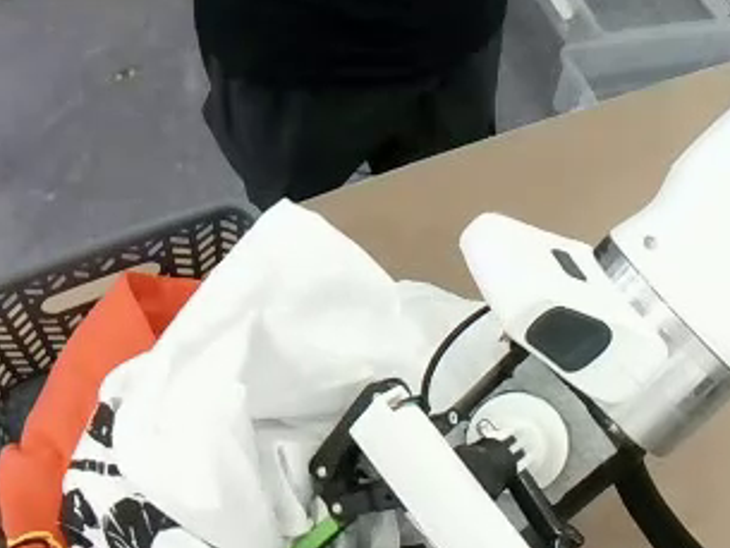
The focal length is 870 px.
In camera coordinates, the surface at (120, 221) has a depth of 169.6 cm.
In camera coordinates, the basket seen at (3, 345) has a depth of 55.2 cm.
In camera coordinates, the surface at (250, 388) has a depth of 38.9 cm.
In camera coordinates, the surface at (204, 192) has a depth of 174.4 cm.
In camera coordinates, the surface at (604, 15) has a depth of 213.1 cm.
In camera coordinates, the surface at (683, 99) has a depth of 80.9 cm.
